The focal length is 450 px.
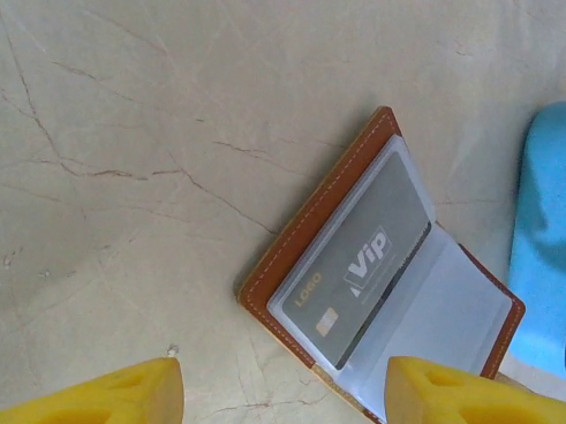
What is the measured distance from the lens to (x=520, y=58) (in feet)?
0.933

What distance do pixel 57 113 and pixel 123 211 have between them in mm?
33

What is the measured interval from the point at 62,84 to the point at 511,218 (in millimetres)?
289

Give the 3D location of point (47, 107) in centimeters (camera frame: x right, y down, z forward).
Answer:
(-6.2, -2.8, 11.8)

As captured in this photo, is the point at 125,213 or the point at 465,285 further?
the point at 465,285

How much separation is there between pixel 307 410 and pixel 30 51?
0.572ft

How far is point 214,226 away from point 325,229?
0.046 metres

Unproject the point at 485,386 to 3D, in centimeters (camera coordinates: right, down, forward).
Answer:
(3.4, 2.9, 7.5)

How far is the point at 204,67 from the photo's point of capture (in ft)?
0.479

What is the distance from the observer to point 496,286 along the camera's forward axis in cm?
25.1

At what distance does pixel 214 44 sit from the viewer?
0.483ft

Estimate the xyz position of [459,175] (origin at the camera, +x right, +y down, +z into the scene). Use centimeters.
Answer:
(10.0, -2.1, 25.7)

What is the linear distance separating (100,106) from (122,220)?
34 mm

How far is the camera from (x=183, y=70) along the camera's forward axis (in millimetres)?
142

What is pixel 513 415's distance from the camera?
70 millimetres

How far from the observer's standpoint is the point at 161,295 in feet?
0.486

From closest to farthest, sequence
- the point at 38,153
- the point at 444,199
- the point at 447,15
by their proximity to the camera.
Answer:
the point at 38,153
the point at 447,15
the point at 444,199

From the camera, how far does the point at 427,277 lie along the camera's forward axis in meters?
0.225

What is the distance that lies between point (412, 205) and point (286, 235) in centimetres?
7.4

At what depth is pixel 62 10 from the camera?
11.7 centimetres

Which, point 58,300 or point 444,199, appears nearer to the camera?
point 58,300

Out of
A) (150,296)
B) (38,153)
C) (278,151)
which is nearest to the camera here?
(38,153)

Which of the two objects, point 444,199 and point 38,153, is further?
point 444,199
